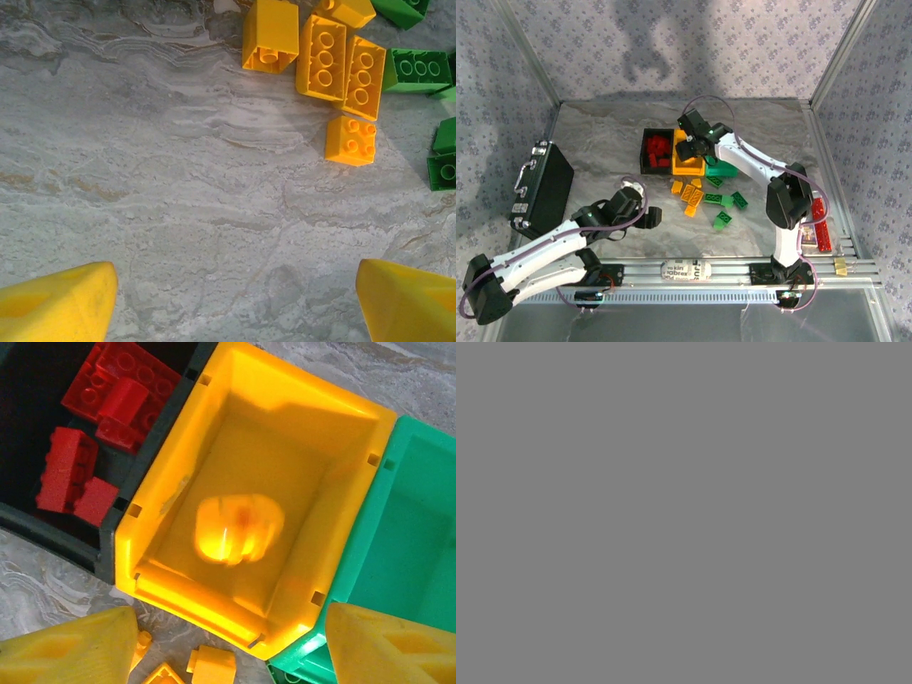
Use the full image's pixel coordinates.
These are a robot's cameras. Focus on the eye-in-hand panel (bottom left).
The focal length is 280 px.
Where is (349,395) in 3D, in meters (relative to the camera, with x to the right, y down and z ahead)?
(0.075, -0.073, 0.171)

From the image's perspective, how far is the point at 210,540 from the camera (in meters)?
0.178

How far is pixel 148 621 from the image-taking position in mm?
228

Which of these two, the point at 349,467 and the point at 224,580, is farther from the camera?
the point at 224,580

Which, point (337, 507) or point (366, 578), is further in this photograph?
point (366, 578)

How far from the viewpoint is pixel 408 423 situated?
0.168 m

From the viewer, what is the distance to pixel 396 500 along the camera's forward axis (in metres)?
0.234

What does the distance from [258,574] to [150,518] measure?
4.09 inches

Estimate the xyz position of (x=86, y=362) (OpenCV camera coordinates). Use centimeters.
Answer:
(-10.6, -11.3, 20.5)

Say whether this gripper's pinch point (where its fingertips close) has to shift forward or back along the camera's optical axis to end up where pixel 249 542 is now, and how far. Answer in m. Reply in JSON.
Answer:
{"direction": "forward", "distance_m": 0.090}

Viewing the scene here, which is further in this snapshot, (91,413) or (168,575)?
(91,413)

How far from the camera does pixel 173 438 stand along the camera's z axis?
0.533 ft

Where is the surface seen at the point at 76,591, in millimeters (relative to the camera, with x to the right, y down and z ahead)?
(-126, 64, 229)

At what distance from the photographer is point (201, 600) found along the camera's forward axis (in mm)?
187

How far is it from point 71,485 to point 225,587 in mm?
143

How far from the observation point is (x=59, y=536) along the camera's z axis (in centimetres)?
19.0

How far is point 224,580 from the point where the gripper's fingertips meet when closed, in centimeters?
13.5

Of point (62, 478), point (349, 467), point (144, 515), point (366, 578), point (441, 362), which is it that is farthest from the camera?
point (441, 362)

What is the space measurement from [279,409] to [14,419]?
18.7cm

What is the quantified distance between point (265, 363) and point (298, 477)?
0.096m

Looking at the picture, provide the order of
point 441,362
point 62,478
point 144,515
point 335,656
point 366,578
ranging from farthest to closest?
1. point 441,362
2. point 366,578
3. point 62,478
4. point 144,515
5. point 335,656

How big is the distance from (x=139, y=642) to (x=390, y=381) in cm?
31.1

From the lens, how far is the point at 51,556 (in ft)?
0.760

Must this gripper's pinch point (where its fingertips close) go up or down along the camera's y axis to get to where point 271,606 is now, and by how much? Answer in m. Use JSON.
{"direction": "down", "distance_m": 0.035}

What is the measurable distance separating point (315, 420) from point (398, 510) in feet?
0.365

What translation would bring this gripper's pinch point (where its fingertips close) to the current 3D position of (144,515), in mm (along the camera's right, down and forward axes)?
(-49, -34, 66)

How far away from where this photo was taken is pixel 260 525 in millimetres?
186
